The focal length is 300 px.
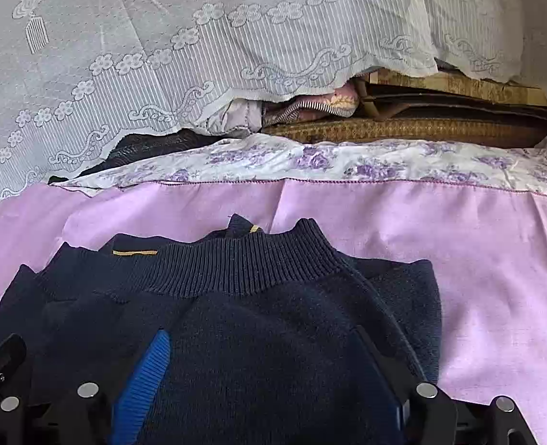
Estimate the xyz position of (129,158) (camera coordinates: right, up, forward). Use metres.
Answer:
(-0.278, 0.130, 0.520)

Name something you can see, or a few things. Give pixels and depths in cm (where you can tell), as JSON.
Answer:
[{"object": "sweater", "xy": [257, 408], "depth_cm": 11.3}, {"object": "sheet", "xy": [522, 287]}, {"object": "floral hem", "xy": [354, 162], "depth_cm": 30.4}]

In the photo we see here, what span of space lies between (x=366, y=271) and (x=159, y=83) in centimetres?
46.7

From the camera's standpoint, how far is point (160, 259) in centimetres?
21.3

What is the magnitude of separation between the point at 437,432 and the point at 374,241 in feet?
0.569

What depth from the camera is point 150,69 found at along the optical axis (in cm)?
44.2

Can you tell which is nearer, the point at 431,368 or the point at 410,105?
the point at 431,368

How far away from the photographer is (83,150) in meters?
0.501

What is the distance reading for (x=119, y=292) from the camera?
0.189 meters

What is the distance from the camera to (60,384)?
4.53 inches

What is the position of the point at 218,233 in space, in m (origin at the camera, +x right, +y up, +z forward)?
(-0.048, -0.009, 0.254)

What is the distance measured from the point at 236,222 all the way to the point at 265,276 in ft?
0.202

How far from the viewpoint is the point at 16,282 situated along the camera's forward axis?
0.205 meters

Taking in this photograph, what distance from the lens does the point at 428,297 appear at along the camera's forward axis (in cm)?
15.5

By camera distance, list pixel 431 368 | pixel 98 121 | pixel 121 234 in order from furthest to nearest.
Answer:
pixel 98 121 → pixel 121 234 → pixel 431 368

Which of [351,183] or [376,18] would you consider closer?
[351,183]

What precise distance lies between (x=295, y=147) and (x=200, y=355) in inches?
10.25

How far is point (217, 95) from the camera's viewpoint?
0.451 m
